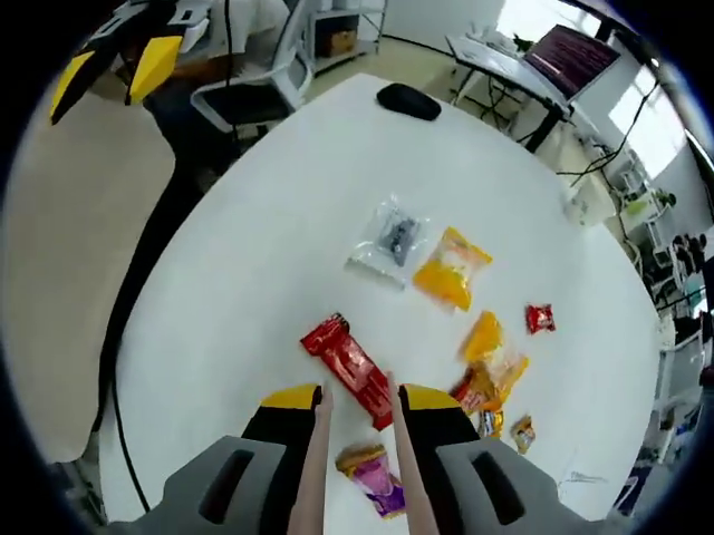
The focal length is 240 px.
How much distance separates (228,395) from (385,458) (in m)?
0.132

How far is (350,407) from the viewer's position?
161 millimetres

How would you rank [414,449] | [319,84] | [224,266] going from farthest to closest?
[319,84] > [224,266] > [414,449]

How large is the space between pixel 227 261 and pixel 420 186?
8.20 inches

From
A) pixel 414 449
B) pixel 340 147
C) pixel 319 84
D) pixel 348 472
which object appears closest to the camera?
pixel 414 449

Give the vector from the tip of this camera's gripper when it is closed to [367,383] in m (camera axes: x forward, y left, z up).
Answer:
(0.029, 0.007, -0.022)

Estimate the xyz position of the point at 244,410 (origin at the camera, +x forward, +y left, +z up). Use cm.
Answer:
(15.0, 9.2, -10.7)

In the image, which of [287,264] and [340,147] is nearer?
[287,264]

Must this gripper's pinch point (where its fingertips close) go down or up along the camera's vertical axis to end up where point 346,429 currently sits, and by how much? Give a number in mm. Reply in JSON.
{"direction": "down", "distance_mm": 63}

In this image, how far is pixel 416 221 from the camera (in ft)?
0.697

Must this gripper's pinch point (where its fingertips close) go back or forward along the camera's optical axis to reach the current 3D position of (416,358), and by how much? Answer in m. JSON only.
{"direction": "forward", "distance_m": 0.052}

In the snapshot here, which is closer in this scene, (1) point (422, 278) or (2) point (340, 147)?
(1) point (422, 278)

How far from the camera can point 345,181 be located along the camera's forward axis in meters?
0.229

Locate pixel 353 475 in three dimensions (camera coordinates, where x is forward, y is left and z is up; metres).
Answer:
(0.128, 0.006, -0.146)

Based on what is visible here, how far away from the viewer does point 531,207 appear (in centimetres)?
25.7

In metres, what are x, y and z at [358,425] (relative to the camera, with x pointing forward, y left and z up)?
(0.157, 0.002, -0.115)

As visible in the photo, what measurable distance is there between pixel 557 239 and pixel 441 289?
22.9 cm

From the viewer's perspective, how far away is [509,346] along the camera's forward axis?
7.10 inches

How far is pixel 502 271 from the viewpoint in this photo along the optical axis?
0.216m

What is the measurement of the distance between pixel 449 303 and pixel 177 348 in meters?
0.246

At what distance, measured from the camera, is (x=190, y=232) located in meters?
0.193

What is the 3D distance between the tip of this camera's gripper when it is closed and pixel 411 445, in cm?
6.5

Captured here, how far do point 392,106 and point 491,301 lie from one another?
0.978 ft

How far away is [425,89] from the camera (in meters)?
1.690

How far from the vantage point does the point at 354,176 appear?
23.2cm

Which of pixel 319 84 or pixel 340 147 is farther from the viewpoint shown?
pixel 319 84

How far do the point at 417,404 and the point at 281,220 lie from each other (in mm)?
187
